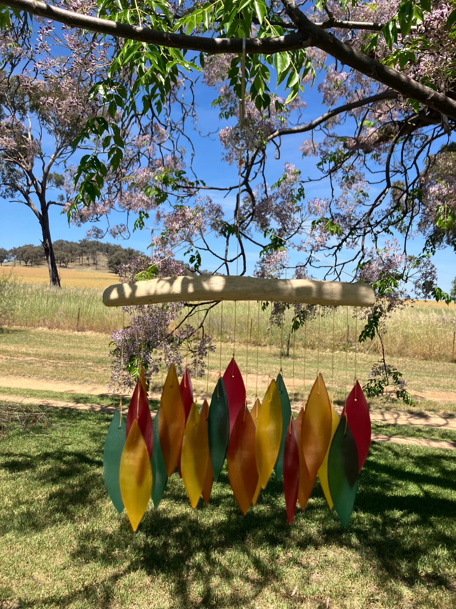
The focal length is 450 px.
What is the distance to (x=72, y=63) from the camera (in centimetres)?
475

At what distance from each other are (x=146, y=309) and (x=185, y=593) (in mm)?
2578

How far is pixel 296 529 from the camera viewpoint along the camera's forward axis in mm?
3602

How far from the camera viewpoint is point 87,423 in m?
6.62

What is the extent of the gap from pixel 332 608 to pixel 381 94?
453 centimetres

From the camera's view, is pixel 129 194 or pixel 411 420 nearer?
pixel 129 194

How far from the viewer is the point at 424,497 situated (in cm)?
432

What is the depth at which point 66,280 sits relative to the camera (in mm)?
48125

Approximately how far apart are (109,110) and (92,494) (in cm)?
330

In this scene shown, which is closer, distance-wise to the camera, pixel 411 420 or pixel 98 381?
pixel 411 420

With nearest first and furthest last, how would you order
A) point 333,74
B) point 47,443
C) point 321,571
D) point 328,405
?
point 328,405, point 321,571, point 47,443, point 333,74

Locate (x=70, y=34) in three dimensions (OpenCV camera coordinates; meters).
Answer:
(-1.74, -2.99, 4.98)

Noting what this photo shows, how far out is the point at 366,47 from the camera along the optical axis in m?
4.09

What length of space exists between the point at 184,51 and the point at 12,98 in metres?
2.33

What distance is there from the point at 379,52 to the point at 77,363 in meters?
9.15

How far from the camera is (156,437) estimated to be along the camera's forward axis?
1419mm

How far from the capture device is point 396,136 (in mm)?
4898

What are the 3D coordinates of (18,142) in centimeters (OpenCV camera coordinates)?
(-837, -645, 1794)

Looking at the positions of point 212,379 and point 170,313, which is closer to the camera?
point 170,313

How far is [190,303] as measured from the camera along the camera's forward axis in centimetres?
493

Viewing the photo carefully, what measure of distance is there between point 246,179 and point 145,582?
131 inches

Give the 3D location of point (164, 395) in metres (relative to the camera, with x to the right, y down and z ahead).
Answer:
(-0.20, 0.29, 1.42)

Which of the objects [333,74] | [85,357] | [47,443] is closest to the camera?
[47,443]
